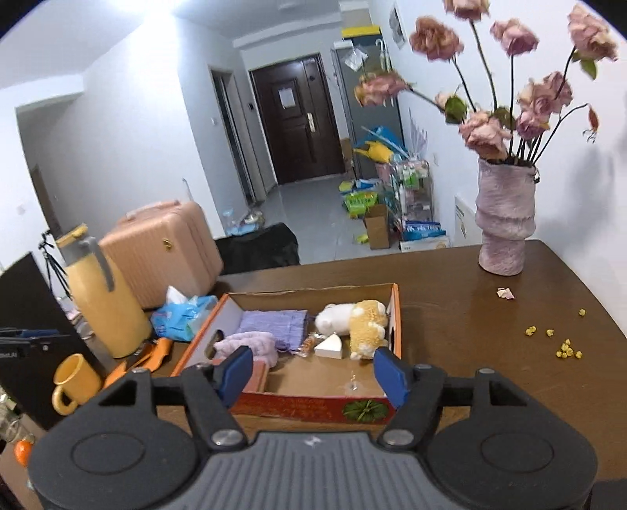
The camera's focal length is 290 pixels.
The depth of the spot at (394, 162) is 2.1 m.
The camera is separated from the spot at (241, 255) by 1.3 m.
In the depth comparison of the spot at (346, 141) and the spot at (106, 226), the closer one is the spot at (106, 226).
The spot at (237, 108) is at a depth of 3.5 m.
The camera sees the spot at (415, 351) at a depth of 0.4 m.
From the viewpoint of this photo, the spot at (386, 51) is 2.1 m away.
